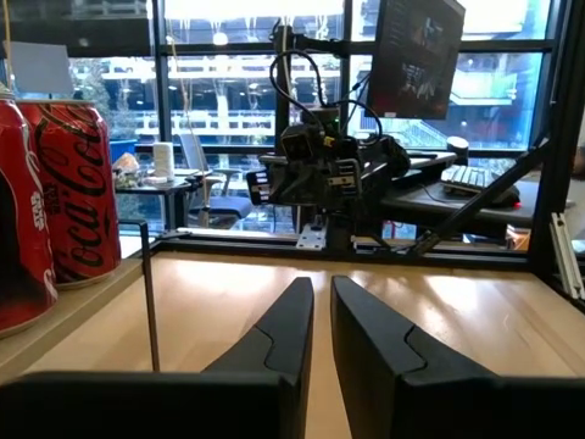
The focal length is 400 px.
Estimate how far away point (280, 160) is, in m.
0.609
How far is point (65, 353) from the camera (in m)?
0.447
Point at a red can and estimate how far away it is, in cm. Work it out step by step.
Position in the image: (71, 145)
Endpoints: (59, 100), (98, 280)
Span in pixels = √((98 − 59)² + (280 − 100)²) = 184 px
Actual span ≈ 11.8 cm
Depth = focal length × actual span / span in pixels = 400 × 11.8 / 184 = 25.7 cm
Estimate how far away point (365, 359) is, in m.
0.071
